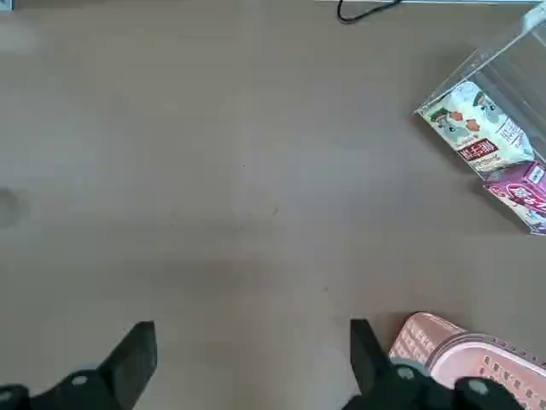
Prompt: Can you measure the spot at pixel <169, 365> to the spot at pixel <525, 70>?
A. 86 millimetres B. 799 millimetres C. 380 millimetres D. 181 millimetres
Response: B

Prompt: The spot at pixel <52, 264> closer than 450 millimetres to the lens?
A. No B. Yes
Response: A

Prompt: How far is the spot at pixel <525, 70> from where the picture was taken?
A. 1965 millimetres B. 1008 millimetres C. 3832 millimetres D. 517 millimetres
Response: D

